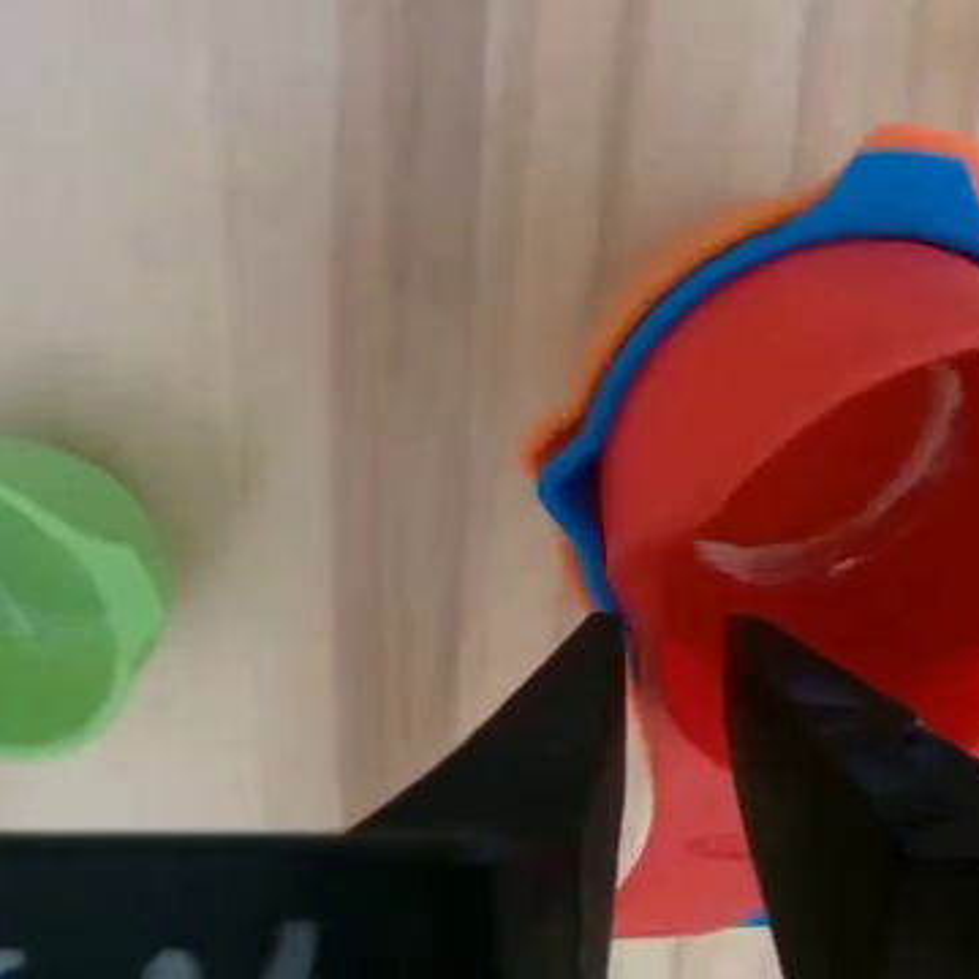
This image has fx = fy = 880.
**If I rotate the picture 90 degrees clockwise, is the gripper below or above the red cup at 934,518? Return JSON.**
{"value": "above"}

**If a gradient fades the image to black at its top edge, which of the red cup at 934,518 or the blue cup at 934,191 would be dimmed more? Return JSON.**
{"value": "the blue cup"}

